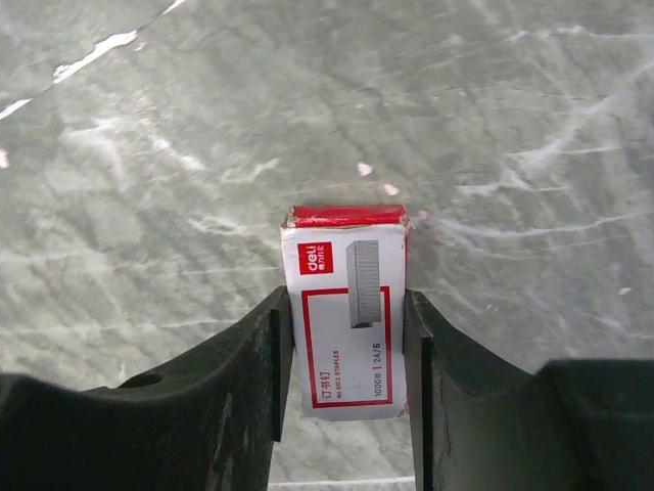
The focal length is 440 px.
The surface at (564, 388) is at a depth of 0.033 m.
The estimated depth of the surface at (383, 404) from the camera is 0.149 m.
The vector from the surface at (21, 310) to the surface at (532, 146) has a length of 0.189 m.
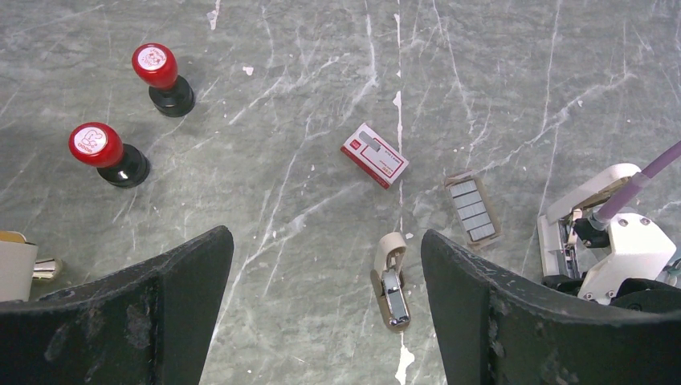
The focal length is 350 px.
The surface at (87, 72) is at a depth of 0.363 m.
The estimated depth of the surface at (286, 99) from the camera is 0.395 m.
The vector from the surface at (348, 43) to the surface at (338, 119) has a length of 0.104 m.
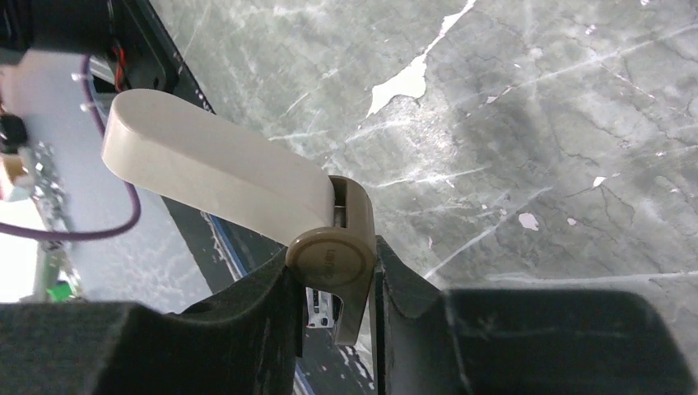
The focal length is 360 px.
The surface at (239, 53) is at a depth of 0.231 m.
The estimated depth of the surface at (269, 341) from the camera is 0.072 m.
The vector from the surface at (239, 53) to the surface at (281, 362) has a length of 0.206 m.
